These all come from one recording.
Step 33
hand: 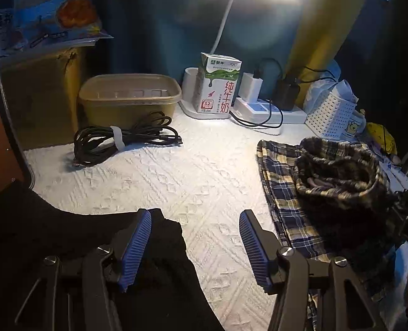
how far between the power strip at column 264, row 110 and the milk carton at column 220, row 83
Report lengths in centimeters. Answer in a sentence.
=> It's about 12.0 centimeters.
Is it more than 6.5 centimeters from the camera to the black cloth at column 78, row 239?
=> Yes.
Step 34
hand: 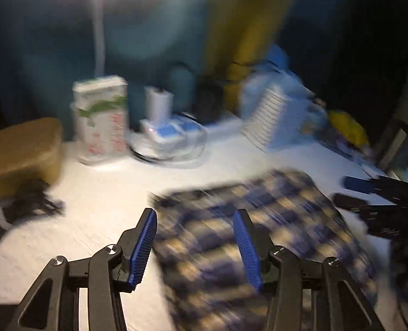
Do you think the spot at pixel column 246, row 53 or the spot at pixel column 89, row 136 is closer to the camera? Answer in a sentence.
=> The spot at pixel column 89, row 136 is closest.
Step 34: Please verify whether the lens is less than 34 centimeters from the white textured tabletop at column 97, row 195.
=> Yes.
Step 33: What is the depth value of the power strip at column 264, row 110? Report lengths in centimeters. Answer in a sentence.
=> The depth is 37.5 centimeters.
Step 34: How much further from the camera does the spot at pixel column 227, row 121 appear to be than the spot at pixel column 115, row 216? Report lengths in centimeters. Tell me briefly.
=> Something like 15.7 centimeters.
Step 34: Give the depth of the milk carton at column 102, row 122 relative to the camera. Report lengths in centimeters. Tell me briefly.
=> Maybe 22.8 centimeters.
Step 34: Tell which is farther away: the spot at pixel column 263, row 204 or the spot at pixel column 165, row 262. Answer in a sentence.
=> The more distant is the spot at pixel column 263, row 204.
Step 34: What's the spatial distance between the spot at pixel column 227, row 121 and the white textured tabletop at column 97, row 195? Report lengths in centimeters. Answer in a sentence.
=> That's roughly 26.3 centimeters.
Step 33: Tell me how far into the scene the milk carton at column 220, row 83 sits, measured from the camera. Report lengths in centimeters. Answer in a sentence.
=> Its depth is about 31.3 centimeters.
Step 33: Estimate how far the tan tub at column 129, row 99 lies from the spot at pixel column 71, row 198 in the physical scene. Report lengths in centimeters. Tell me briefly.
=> About 15.4 centimeters apart.
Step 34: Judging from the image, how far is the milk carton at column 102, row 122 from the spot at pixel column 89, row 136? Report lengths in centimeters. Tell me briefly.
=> ~2.9 centimeters
